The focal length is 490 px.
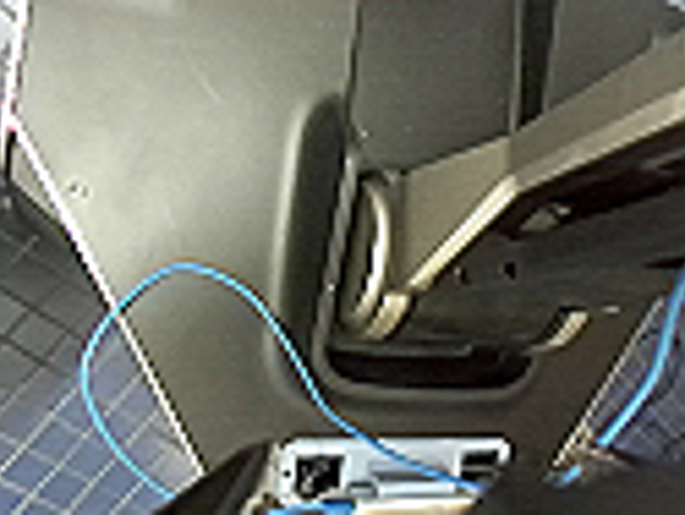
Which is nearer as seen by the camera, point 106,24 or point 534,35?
point 106,24

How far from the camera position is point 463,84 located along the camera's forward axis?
46.9 centimetres

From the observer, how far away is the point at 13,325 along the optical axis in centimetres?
60.6

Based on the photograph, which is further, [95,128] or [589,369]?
[589,369]

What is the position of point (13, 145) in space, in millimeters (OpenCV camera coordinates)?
(-218, -74, 326)

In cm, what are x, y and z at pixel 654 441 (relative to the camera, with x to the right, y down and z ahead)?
(68.3, 40.2, 105.0)

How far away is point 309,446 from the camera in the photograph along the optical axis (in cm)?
39.1

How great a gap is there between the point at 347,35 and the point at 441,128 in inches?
4.85

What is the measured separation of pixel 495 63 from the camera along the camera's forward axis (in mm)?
483

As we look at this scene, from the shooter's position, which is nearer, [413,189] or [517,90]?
[413,189]

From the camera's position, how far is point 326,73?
386 millimetres

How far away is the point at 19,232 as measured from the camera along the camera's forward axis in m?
0.59

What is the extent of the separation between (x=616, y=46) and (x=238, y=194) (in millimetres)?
401

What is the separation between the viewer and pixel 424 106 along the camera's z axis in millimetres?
453

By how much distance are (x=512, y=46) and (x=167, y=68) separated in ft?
1.10

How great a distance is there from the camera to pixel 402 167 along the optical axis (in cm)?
44.2

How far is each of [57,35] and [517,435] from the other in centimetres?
49.9
